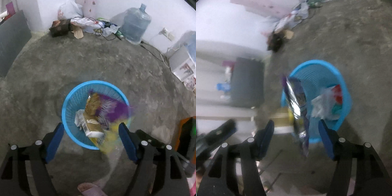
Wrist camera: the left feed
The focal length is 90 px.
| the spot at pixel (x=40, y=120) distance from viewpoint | 0.39 metres |
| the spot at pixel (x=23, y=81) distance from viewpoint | 0.43 metres |
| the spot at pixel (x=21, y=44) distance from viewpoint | 0.53 metres |
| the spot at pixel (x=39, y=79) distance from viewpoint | 0.46 metres |
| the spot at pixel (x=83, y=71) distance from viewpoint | 0.52 metres |
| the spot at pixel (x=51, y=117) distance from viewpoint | 0.40 metres |
